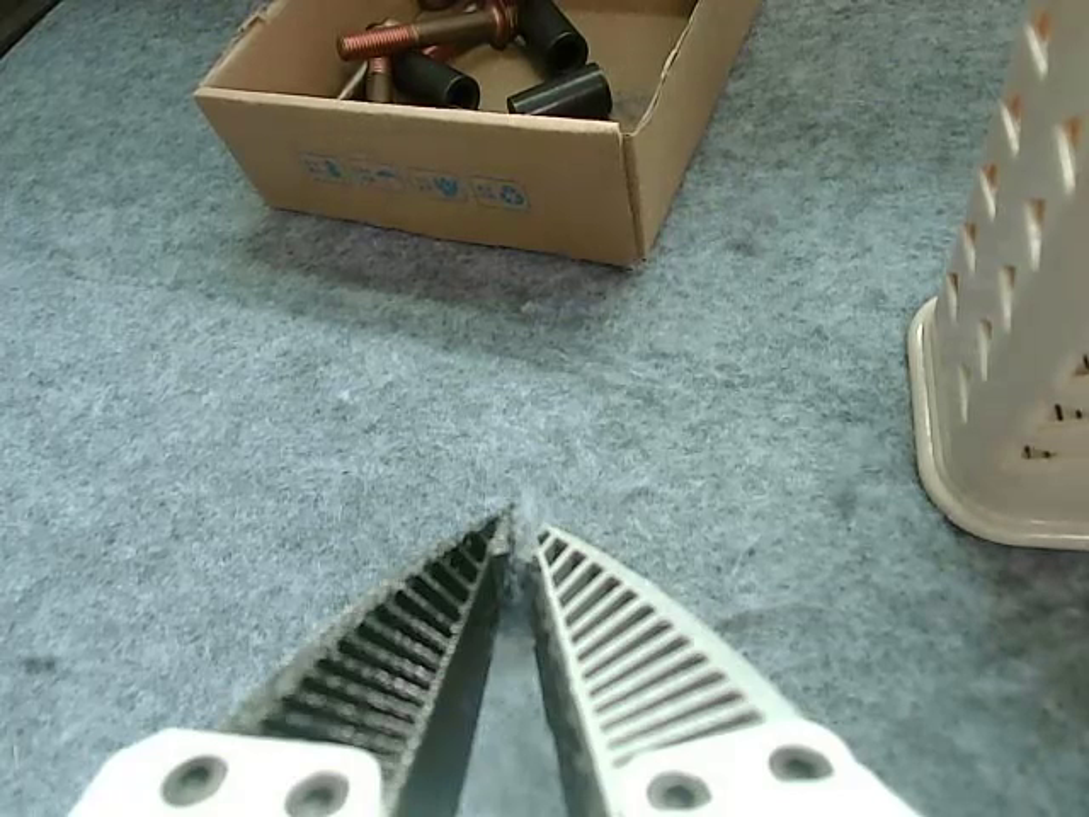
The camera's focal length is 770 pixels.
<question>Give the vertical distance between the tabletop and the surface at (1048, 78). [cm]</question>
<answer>9.1 centimetres</answer>
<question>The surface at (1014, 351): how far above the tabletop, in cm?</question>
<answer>5.4 centimetres</answer>
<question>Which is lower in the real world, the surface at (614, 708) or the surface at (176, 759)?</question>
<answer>The surface at (614, 708)</answer>
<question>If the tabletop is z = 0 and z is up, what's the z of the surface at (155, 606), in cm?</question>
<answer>0.0 centimetres</answer>
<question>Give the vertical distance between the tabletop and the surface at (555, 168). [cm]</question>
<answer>3.9 centimetres</answer>
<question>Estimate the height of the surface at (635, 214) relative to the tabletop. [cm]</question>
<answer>2.3 centimetres</answer>
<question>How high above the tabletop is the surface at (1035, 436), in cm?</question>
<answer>3.9 centimetres</answer>
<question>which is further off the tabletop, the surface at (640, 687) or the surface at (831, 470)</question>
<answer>The surface at (640, 687)</answer>
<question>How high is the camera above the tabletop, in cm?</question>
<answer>17.8 centimetres</answer>
